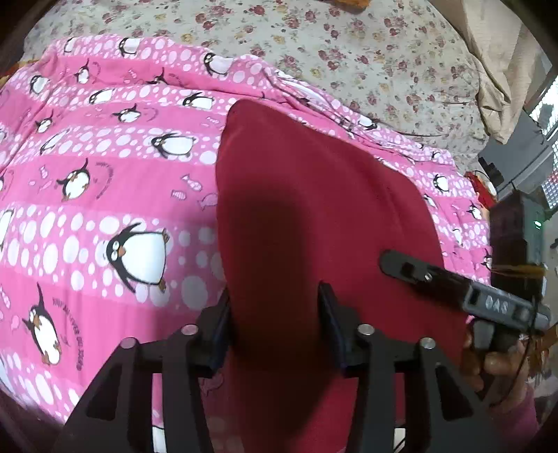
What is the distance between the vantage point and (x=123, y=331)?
0.10 m

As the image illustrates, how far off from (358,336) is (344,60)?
19.37 inches

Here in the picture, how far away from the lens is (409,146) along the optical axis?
416 mm

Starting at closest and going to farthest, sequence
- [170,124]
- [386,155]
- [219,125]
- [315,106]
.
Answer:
[170,124] < [219,125] < [315,106] < [386,155]

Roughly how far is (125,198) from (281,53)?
1.197ft

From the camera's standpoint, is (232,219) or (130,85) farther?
(130,85)

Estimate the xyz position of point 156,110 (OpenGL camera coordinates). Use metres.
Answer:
(-0.176, 0.178, -0.234)

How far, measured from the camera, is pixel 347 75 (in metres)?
0.34

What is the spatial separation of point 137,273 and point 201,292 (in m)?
0.05

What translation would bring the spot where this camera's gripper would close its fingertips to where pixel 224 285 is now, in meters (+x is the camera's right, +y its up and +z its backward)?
(-0.039, -0.002, -0.016)

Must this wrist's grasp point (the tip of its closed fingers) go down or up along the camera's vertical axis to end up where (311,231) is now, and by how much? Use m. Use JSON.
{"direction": "up", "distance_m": 0.036}

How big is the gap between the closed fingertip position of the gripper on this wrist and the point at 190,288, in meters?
0.06

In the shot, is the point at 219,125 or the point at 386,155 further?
the point at 386,155

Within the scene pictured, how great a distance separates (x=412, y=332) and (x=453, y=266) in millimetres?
251

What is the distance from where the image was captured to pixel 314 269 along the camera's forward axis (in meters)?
0.12

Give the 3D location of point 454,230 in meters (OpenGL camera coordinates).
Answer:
(0.400, 0.009, -0.369)

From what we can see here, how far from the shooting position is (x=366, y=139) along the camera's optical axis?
0.40 m

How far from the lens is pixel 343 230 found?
0.442ft

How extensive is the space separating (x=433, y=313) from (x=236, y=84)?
15.97 inches

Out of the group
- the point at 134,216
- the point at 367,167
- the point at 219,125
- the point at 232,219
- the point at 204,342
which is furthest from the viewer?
the point at 219,125

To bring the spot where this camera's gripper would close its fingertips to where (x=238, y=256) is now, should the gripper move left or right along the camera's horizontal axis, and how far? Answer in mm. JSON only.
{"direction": "left", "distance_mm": 20}

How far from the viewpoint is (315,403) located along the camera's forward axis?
8.7 centimetres

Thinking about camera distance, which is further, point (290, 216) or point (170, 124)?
point (170, 124)

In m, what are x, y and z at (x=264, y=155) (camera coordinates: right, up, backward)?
(-0.009, 0.049, -0.128)

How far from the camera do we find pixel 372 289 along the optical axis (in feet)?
0.42

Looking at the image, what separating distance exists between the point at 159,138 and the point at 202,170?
0.08 metres

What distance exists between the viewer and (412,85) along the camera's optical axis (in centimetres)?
37.8
